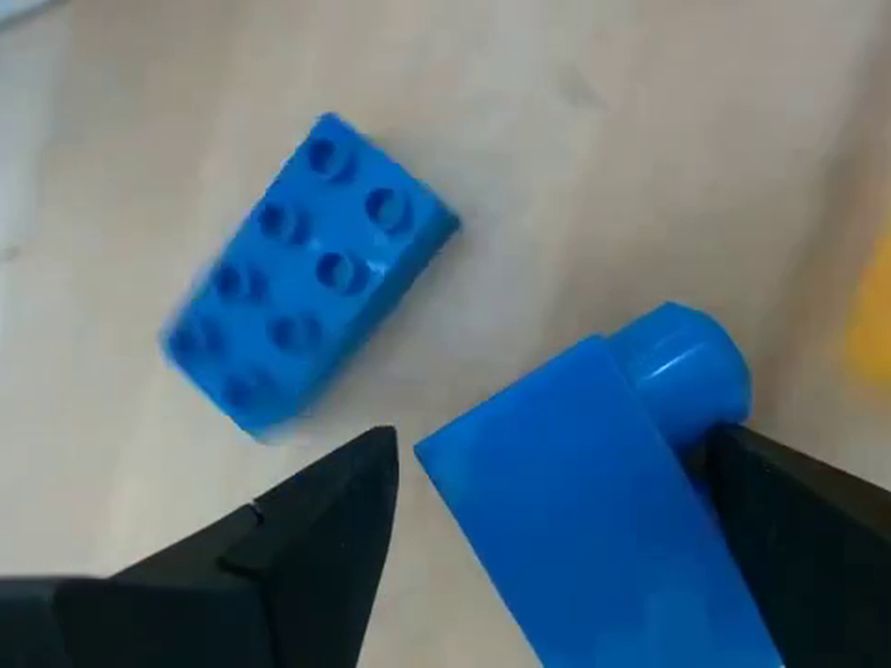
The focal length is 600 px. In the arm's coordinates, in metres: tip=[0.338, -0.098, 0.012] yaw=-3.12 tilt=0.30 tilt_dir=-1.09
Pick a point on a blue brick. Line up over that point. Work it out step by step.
Blue brick: at (346, 229)
Where the gripper would land: (548, 444)
Offset right in the image ≈ -0.040 m
Offset up in the image ≈ 0.041 m
Image right, in the arm's axes = (cos(yaw), sin(yaw)) = (cos(-3.12), sin(-3.12)) = (-1.000, -0.022)
Image up, in the arm's axes = (-sin(yaw), cos(yaw)) = (0.022, -1.000)
Move = offset right × image right + offset up × image up = -0.040 × (-1.000, -0.022) + 0.041 × (0.022, -1.000) = (0.041, -0.040) m
Target = tip + move = (0.338, -0.098) + (0.041, -0.040) = (0.379, -0.138) m
Length of the move = √(0.041² + (-0.040)²) = 0.057 m
Lined up before the move (within 0.02 m)? 0.057 ≥ 0.02, so no
